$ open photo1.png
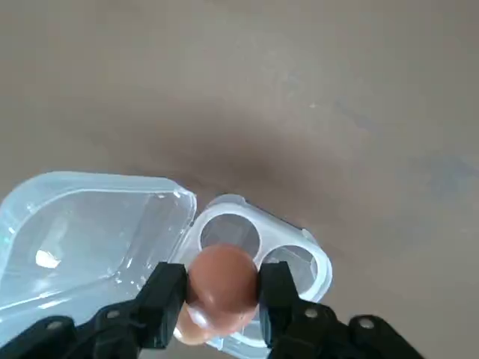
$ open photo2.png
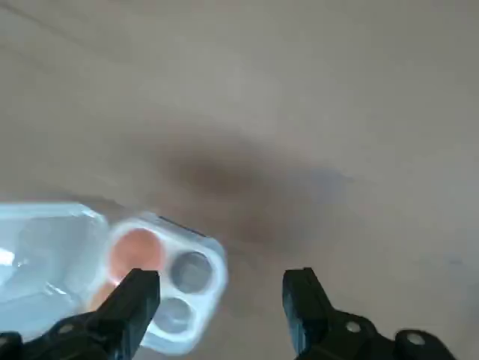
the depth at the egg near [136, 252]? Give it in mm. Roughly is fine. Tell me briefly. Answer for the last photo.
Roughly 219 mm from the viewpoint.

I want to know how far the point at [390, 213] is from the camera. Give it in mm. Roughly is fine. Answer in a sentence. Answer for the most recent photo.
I'd say 265 mm.

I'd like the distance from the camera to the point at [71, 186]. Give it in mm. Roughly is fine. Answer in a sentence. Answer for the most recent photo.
Its depth is about 259 mm.

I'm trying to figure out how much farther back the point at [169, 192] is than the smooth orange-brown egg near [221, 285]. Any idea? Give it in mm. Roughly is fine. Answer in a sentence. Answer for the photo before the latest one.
The point at [169, 192] is 52 mm farther back.

